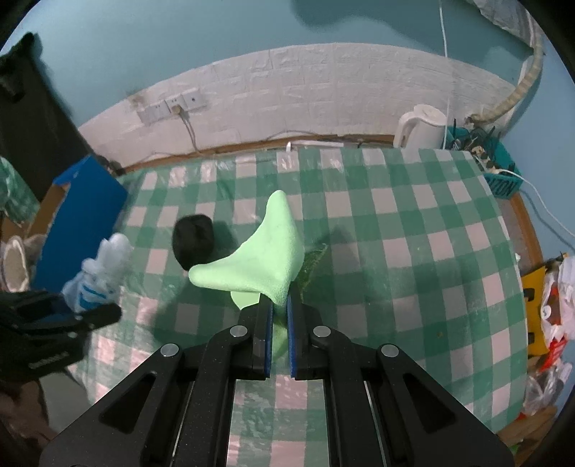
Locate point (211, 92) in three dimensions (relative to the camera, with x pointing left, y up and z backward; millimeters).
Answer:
(248, 521, -677)

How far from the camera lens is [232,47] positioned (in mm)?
519

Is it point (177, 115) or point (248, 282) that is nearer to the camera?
point (248, 282)

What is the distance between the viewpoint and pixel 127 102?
678 mm

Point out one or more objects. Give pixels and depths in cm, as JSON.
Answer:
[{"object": "white kettle", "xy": [421, 125], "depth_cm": 50.8}, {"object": "light green cloth", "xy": [262, 256], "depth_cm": 14.7}]

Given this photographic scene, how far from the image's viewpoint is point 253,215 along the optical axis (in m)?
0.280

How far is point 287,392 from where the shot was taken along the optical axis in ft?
0.563

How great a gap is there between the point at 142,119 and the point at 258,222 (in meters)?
0.918

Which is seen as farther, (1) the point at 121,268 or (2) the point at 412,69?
(2) the point at 412,69

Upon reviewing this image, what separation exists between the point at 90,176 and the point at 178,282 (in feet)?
0.764

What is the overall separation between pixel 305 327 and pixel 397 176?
260mm

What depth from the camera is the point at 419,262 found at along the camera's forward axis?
0.212 m

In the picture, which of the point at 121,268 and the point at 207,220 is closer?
the point at 121,268

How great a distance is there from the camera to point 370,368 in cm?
6.2

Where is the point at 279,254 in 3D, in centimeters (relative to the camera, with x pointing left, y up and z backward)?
(-0.1, -1.3, -13.8)

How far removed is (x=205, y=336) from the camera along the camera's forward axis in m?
0.216

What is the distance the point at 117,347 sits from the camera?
204 millimetres

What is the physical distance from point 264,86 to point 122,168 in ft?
3.195
